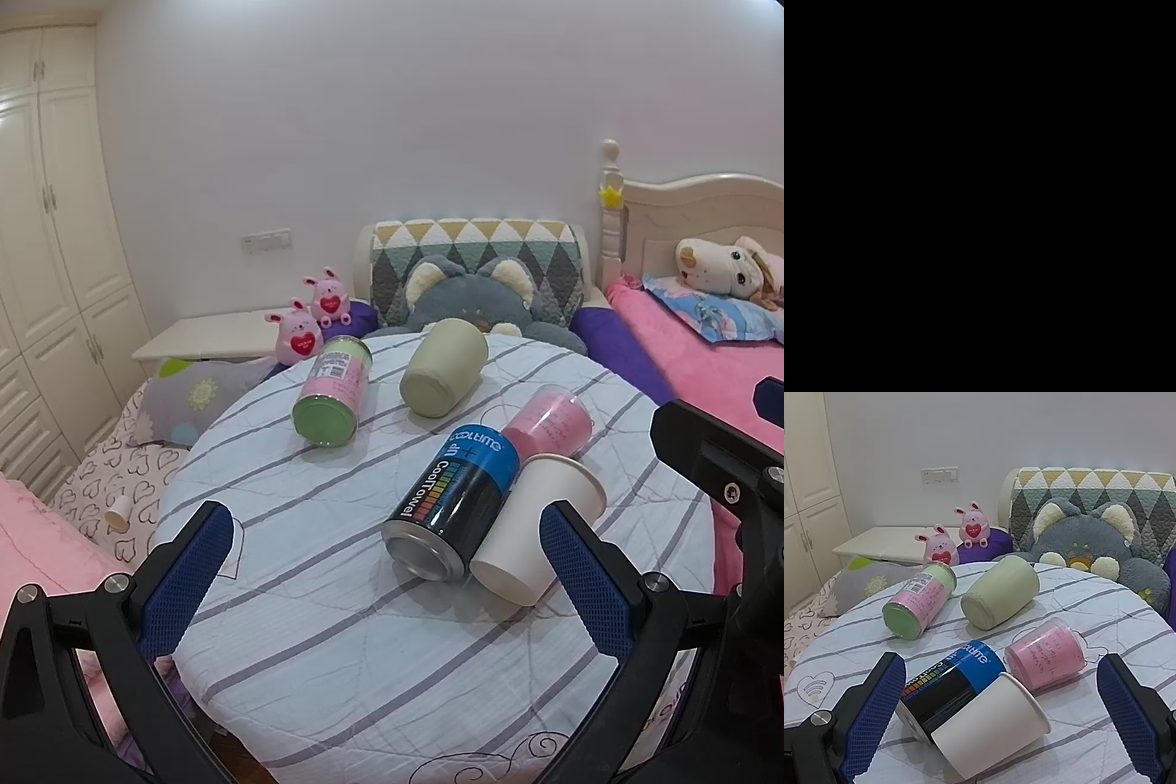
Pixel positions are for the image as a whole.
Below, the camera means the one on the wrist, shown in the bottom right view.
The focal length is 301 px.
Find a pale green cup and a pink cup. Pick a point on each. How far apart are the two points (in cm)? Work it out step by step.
Pale green cup: at (1001, 592), depth ~ 39.9 cm
Pink cup: at (1047, 658), depth ~ 28.6 cm
Difference in the image plane ~ 7.5 cm
Depth difference = 39.9 - 28.6 = 11.3 cm
Straight-line distance = sqrt(difference in the image plane**2 + depth difference**2) = sqrt(7.5**2 + 11.3**2) = 13.6 cm
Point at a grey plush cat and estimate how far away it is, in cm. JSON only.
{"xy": [1083, 549], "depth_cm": 91.7}
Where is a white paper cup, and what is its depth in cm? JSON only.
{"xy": [991, 728], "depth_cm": 21.4}
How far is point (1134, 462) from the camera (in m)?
1.029
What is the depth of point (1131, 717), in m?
0.081
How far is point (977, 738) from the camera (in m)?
0.209
